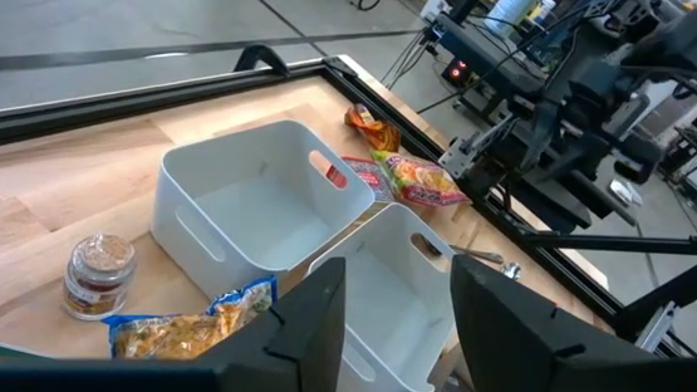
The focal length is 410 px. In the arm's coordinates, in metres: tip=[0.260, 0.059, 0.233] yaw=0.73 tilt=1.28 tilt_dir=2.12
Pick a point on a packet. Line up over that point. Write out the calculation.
Packet: at (146, 336)
Going straight down, the gripper lands: below the image
Gap right in the image ≈ -0.054 m
Gap up in the image ≈ 0.064 m
Image right, in the arm's axes = (cos(yaw), sin(yaw)) = (cos(0.73), sin(0.73)) = (0.745, 0.667)
Image up, in the arm's axes = (-sin(yaw), cos(yaw)) = (-0.667, 0.745)
Move = gap right × image right + gap up × image up = -0.054 × (0.745, 0.667) + 0.064 × (-0.667, 0.745) = (-0.083, 0.012) m
Goal = tip + move = (0.260, 0.059) + (-0.083, 0.012) = (0.177, 0.071) m
Distance to move = √((-0.083)² + 0.012²) = 0.084 m
Lined up already (within 0.02 m)? 0.084 ≥ 0.02, so no
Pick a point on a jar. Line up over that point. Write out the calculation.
Jar: at (101, 268)
Going straight down, the gripper lands: below the image
Gap right in the image ≈ -0.096 m
Gap up in the image ≈ 0.102 m
Image right, in the arm's axes = (cos(yaw), sin(yaw)) = (cos(0.73), sin(0.73)) = (0.745, 0.667)
Image up, in the arm's axes = (-sin(yaw), cos(yaw)) = (-0.667, 0.745)
Move = gap right × image right + gap up × image up = -0.096 × (0.745, 0.667) + 0.102 × (-0.667, 0.745) = (-0.140, 0.012) m
Goal = tip + move = (0.260, 0.059) + (-0.140, 0.012) = (0.120, 0.071) m
Distance to move = √((-0.140)² + 0.012²) = 0.141 m
Lined up already (within 0.02 m)? 0.141 ≥ 0.02, so no
